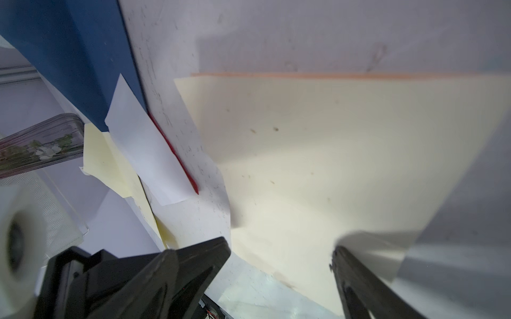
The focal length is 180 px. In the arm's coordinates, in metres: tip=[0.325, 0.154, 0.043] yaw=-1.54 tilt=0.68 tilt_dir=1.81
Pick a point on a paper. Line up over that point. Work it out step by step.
Paper: at (141, 143)
Spot straight below the gripper: (282, 218)
Gap right in the image ≈ -0.190 m
Gap up in the image ≈ -0.013 m, after correcting for the viewing angle (in raw pixels, the point is above the landing spot)
Image right, in the arm's axes = (cos(yaw), sin(yaw)) = (cos(-1.54), sin(-1.54)) = (0.031, -1.000)
Image up, in the arm's axes = (-sin(yaw), cos(yaw)) = (1.000, 0.031)
Move = gap right × image right + gap up × image up = -0.190 × (0.031, -1.000) + (-0.013) × (1.000, 0.031) = (-0.019, 0.190) m
Goal = tip + move = (0.325, 0.154) + (-0.019, 0.190) = (0.306, 0.344) m
Length of the move = √((-0.019)² + 0.190²) = 0.191 m
Already lined up (within 0.02 m)? 0.191 ≥ 0.02, so no
